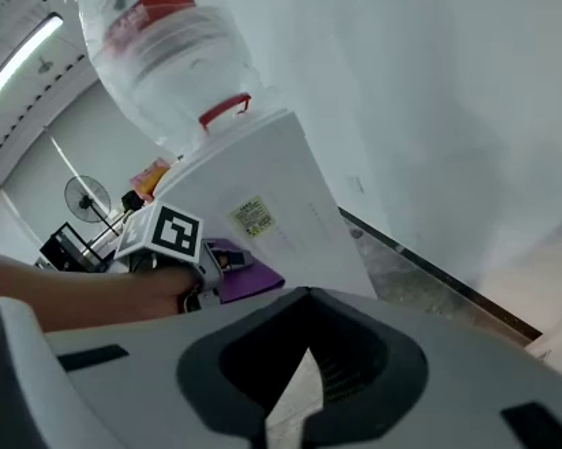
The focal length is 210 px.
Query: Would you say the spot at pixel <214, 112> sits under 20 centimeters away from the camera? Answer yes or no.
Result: no
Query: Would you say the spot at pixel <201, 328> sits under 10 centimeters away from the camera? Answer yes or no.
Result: yes
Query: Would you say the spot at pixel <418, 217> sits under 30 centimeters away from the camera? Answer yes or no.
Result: no
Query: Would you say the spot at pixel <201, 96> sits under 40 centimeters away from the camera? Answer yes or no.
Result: yes
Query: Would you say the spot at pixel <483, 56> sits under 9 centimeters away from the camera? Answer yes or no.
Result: no
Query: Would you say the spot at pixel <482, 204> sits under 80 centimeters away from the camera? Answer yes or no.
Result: yes
